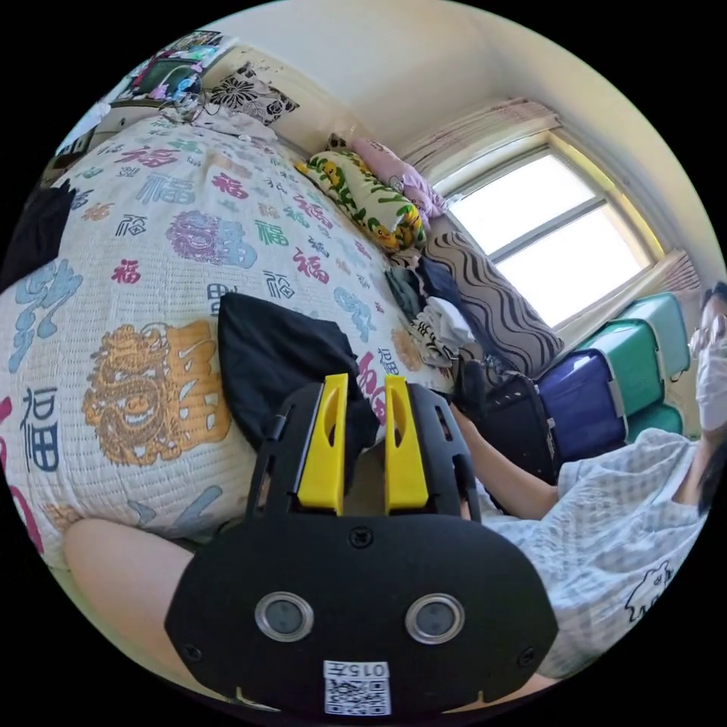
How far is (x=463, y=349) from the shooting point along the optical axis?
113.0 cm

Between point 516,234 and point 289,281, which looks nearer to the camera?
point 289,281

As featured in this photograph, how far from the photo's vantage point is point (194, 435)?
7.53 inches

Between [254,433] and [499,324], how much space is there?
125.5 centimetres

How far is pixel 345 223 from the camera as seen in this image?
1.024 meters

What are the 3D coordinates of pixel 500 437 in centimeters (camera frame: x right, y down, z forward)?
(56.9, 27.6, 77.2)

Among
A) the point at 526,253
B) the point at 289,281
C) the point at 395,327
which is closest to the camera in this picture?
the point at 289,281

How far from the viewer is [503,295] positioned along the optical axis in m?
1.048

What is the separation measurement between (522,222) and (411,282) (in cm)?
140.9

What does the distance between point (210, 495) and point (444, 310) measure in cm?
86.8

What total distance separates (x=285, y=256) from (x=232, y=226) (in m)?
0.155

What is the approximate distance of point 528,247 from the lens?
127.1 cm

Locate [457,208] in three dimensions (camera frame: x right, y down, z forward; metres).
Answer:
(0.867, -1.548, 1.555)

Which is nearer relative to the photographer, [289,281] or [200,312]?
[200,312]

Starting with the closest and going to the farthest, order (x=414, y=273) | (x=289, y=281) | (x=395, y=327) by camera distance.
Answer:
(x=289, y=281)
(x=395, y=327)
(x=414, y=273)

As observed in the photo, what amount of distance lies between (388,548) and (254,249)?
537 mm

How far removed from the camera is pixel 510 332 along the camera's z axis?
3.327ft

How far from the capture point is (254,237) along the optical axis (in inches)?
16.04

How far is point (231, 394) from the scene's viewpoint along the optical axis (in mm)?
238

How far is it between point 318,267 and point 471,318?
949 mm

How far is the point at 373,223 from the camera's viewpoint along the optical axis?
1.122 m

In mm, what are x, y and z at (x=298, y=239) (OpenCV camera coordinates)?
(-200, -393, 545)

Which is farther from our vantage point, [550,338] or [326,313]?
[550,338]
